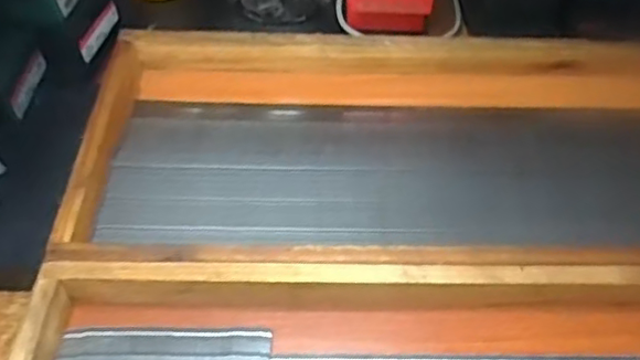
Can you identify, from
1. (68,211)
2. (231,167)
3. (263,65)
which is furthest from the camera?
(263,65)

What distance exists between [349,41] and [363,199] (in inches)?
5.14

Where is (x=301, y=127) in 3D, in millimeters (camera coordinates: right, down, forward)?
(-12, -38, 493)

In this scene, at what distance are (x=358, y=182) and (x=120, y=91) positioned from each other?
0.586ft

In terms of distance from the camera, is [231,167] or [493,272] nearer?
[493,272]

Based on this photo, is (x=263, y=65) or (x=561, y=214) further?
(x=263, y=65)

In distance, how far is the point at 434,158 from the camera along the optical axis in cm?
47.1

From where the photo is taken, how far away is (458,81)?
1.674 ft

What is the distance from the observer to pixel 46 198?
0.457m

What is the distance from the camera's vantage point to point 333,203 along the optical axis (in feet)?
1.466

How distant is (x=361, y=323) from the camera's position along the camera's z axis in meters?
0.392

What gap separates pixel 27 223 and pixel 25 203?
0.049ft

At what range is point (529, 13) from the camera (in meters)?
0.510

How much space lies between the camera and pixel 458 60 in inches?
19.91

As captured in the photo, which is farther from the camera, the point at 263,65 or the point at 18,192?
the point at 263,65

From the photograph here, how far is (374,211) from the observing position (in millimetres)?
440

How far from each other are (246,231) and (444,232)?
0.415 feet

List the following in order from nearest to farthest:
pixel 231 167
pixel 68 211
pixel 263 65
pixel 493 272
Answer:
1. pixel 493 272
2. pixel 68 211
3. pixel 231 167
4. pixel 263 65

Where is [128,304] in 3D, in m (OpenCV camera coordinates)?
(-0.112, 0.074, 0.408)

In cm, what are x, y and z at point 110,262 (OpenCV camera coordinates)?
(-11.7, 4.7, 39.4)

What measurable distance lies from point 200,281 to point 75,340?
0.254ft

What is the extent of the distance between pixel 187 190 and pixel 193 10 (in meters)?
0.196

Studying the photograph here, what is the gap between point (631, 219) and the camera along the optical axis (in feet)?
1.385
